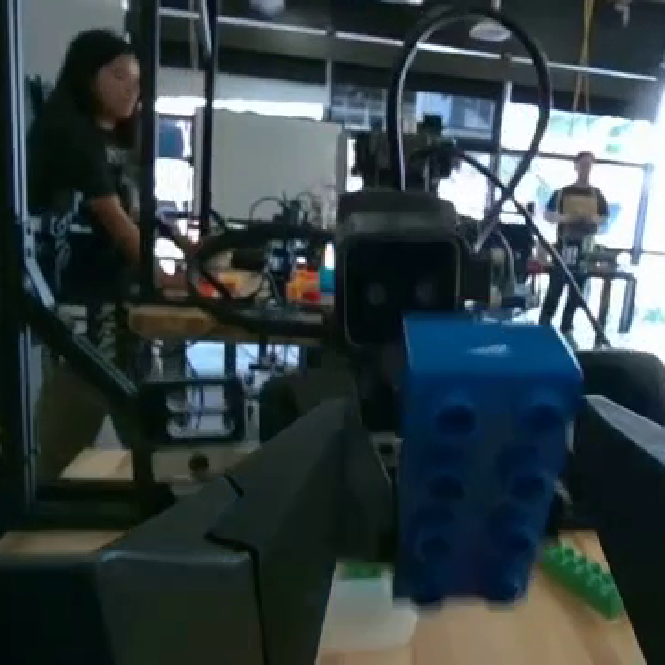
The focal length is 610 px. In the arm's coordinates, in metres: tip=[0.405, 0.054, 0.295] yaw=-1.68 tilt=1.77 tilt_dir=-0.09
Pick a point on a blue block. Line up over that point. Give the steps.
Blue block: pixel (484, 453)
Spot straight below the gripper: (480, 432)
Gap right in the image: about 0.002 m
Gap up in the image: about 0.001 m
Image right, in the arm's axes = (cos(yaw), sin(yaw)) = (cos(-1.68), sin(-1.68)) = (-0.109, -0.994)
Image up, in the arm's axes = (-sin(yaw), cos(yaw)) = (0.994, -0.109)
Move = gap right * image right + gap up * image up = 0.002 * (-0.109, -0.994) + 0.001 * (0.994, -0.109) = (0.001, -0.002) m
Goal = tip + move = (0.405, 0.054) + (0.001, -0.002) = (0.406, 0.052) m
Distance to move = sqrt(0.001^2 + (-0.002)^2) = 0.002 m
Lined up before the move (within 0.02 m)? 0.002 < 0.02, so yes
